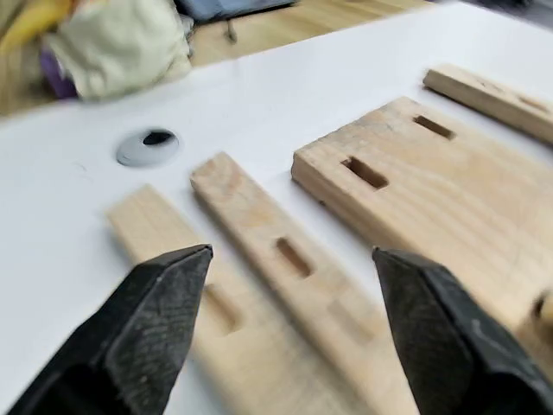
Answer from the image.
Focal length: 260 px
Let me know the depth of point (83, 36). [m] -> 0.267
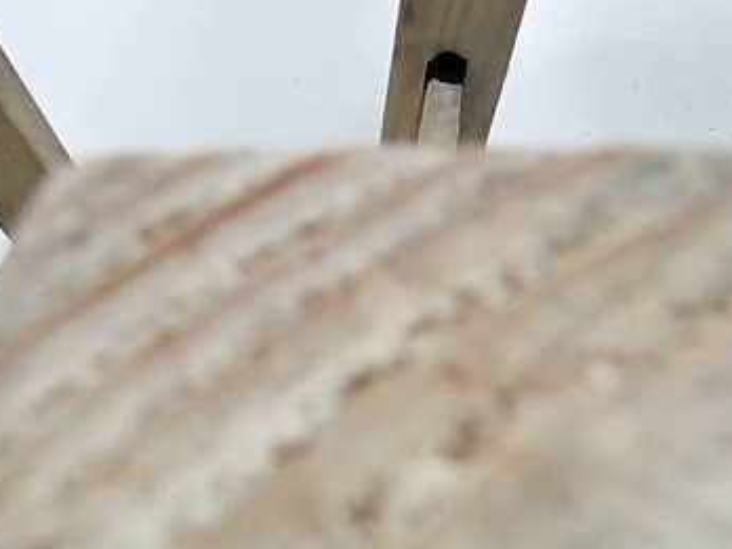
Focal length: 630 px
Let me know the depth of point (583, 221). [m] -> 0.064
